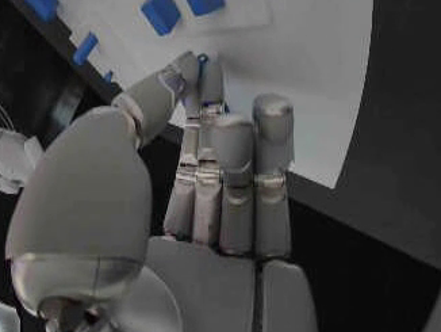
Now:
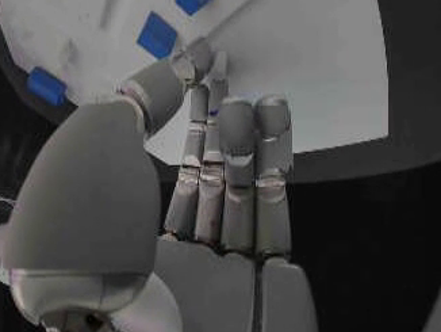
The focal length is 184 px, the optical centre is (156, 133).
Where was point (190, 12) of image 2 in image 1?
[196, 13]
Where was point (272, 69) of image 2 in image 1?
[255, 86]
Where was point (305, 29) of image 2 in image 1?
[294, 74]
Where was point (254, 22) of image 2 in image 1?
[253, 43]
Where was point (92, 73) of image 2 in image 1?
[89, 5]
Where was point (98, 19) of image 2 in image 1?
out of view
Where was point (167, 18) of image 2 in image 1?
out of view
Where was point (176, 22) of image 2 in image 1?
[182, 6]
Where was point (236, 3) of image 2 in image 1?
[241, 22]
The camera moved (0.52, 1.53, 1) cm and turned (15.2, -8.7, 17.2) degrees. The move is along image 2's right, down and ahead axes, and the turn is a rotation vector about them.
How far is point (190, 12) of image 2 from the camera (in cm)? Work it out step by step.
In image 1: (196, 13)
Lens distortion: too large to triangulate
Depth by eye ≈ 7.9 cm
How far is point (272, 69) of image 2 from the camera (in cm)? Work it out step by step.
In image 1: (255, 86)
Lens distortion: too large to triangulate
Depth by eye ≈ 11.0 cm
